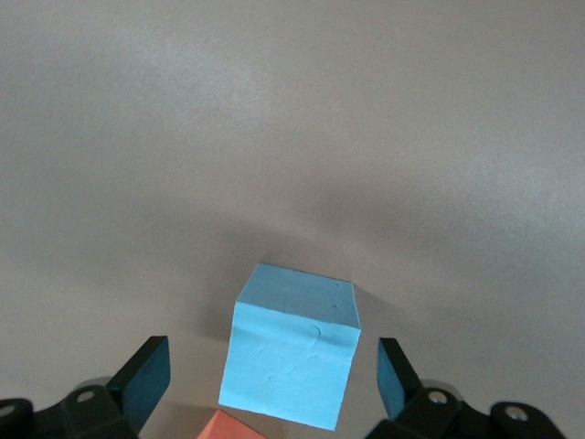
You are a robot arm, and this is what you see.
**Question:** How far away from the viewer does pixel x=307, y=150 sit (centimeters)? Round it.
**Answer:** Looks like 21 centimeters.

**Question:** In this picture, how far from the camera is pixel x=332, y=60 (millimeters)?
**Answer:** 198 millimeters or so.

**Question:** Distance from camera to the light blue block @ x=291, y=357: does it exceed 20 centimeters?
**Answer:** Nope

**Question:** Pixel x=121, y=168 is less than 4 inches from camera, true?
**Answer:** Nope

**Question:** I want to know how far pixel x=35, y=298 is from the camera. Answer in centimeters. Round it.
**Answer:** It's roughly 24 centimeters from the lens.

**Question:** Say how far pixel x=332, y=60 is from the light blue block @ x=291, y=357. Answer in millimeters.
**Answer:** Best guess: 160 millimeters.

